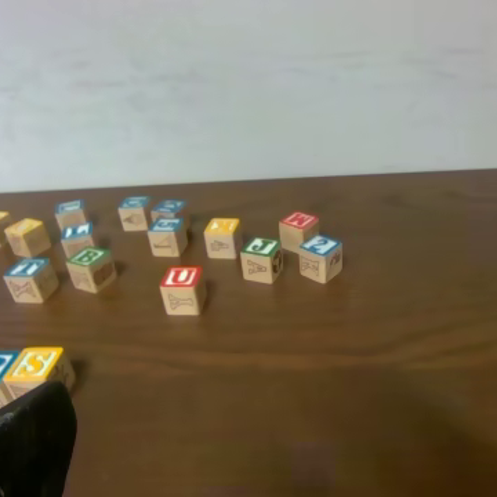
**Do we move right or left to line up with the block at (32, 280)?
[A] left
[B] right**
A

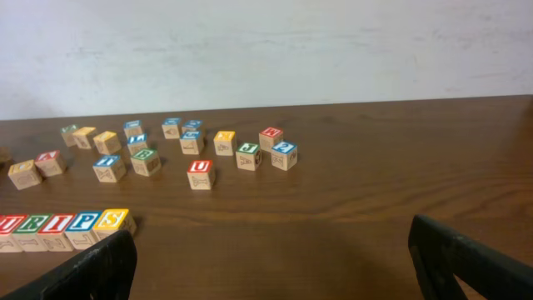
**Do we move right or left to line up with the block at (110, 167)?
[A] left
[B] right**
A

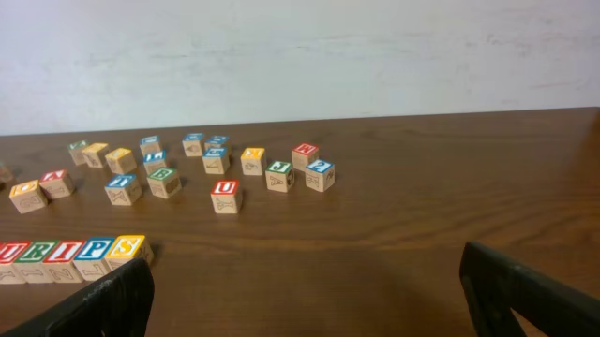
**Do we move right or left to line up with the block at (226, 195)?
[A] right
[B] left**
B

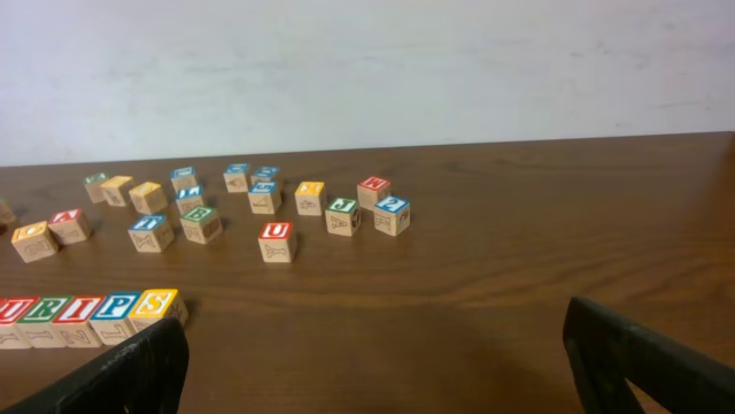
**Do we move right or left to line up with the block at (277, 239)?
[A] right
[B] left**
B

